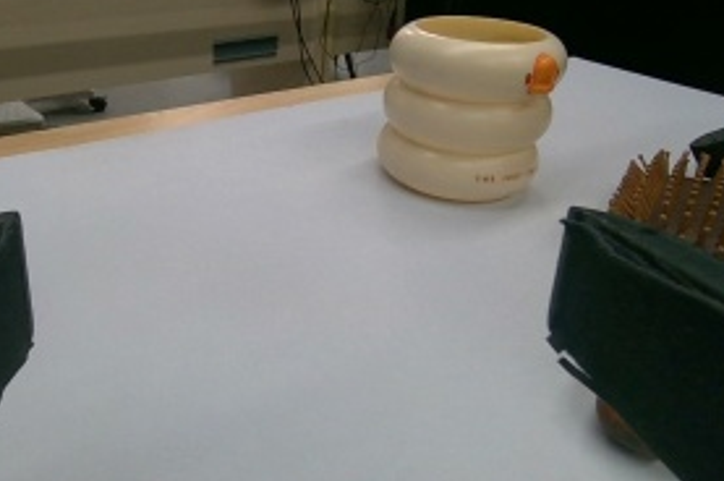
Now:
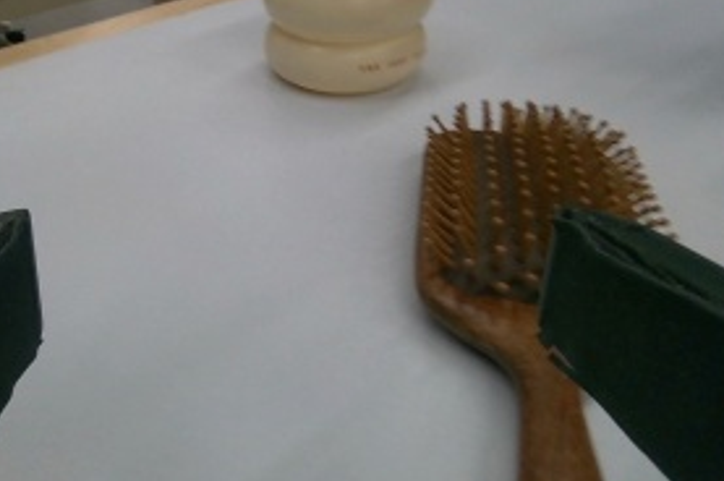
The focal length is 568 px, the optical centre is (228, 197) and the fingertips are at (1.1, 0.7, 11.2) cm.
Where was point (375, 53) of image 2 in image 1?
[487, 165]
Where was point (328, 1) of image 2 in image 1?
[449, 112]
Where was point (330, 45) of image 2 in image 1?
[445, 153]
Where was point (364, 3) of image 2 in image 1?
[485, 119]
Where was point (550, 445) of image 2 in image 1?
out of view
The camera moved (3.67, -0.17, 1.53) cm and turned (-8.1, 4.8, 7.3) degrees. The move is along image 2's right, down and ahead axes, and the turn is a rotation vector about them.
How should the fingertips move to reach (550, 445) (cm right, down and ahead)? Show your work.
In image 1: out of view, so can't triangulate
Depth by eye ≈ 14.6 cm
Right of the camera ≈ 8.4 cm
Down from the camera ≈ 6.5 cm
Offset = (right, down, depth) − fingertips = (8.4, 6.5, 14.6) − (1.1, 0.7, 11.2) = (7.3, 5.8, 3.4) cm
If I closed now, would that point be between the fingertips? no
